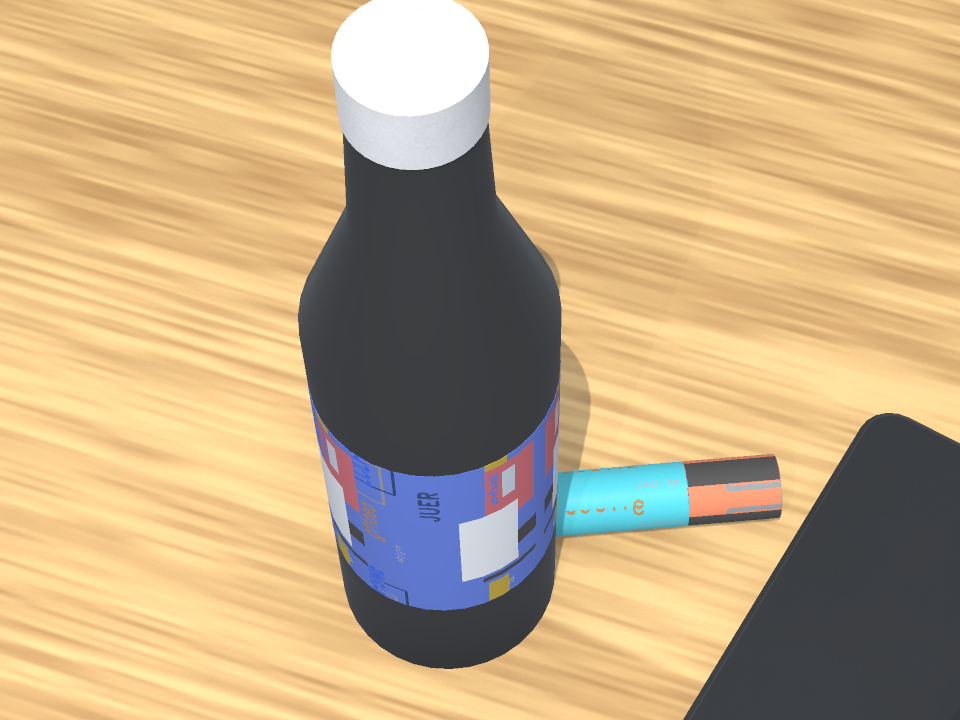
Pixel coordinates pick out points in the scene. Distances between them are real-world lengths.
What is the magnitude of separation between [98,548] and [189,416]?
0.160 ft

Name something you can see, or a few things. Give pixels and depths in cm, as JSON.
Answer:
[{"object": "battery", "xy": [668, 495], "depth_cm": 58.9}]

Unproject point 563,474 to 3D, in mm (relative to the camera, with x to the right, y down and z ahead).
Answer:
(24, 32, 594)

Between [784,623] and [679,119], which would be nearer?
[784,623]

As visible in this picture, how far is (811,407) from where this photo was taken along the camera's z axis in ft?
2.042

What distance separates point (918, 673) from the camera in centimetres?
57.1

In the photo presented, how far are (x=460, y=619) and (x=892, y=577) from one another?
0.406 feet

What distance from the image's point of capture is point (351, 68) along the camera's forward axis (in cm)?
39.8

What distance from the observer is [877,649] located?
0.574 metres

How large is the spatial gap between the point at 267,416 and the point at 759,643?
16.0 cm

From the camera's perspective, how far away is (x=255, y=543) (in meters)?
0.603

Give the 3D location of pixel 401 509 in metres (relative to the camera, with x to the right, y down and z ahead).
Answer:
(-0.019, 0.035, 0.500)

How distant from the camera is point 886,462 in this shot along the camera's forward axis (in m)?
0.603

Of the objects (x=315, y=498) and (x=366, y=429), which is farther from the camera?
(x=315, y=498)

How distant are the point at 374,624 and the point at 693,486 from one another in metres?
0.097

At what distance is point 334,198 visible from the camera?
0.664m

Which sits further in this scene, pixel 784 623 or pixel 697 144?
pixel 697 144

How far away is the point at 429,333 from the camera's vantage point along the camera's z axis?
44.7 cm
